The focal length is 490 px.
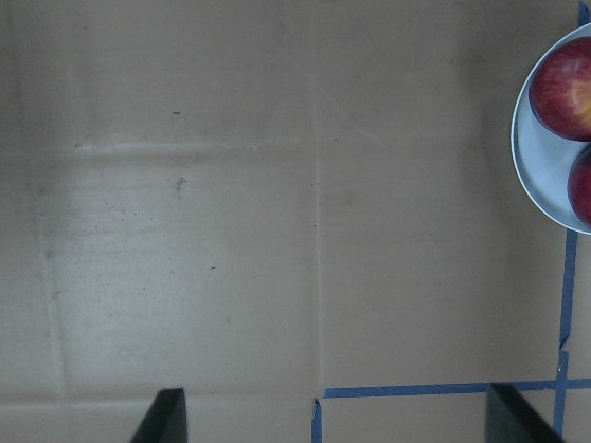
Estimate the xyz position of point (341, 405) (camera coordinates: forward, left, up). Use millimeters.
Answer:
(472, -44, -177)

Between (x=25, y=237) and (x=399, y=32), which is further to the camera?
(x=25, y=237)

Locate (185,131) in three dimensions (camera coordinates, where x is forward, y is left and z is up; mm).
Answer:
(425, 95, 78)

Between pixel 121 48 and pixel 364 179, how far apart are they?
0.774 feet

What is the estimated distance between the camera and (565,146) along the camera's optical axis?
42.3 centimetres

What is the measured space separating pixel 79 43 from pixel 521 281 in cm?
44.3

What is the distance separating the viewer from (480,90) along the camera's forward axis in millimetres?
420

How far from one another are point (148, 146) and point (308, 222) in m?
0.155

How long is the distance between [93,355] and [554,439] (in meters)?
0.435

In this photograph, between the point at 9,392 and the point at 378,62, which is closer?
the point at 378,62

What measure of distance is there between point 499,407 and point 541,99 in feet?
1.036

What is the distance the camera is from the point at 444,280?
450mm

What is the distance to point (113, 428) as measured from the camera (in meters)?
0.475

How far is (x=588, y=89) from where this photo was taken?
35.4 centimetres

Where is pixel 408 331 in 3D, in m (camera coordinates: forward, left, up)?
(0.459, -0.106, -0.103)

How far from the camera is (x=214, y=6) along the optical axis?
407mm

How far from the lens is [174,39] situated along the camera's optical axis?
41.2cm

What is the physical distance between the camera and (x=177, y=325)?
45.7 cm

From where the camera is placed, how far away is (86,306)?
45.2cm

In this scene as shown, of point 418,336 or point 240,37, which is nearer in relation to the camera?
point 240,37

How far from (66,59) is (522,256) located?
437 mm
